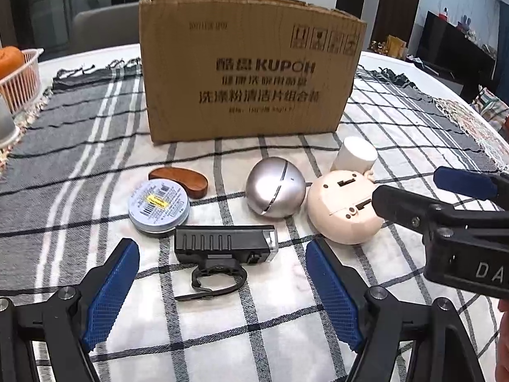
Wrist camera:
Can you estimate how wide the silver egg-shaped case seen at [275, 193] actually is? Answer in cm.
Probably around 5.1 centimetres.
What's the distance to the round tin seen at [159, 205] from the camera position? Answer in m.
0.193 metres or so.
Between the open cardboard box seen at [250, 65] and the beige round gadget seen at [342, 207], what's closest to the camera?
The beige round gadget, I think.
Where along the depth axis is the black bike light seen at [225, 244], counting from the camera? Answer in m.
Roughly 0.163 metres.
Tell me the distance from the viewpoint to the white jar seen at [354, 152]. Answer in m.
0.220 metres or so.
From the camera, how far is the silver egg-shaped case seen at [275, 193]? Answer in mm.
That's 197 millimetres.
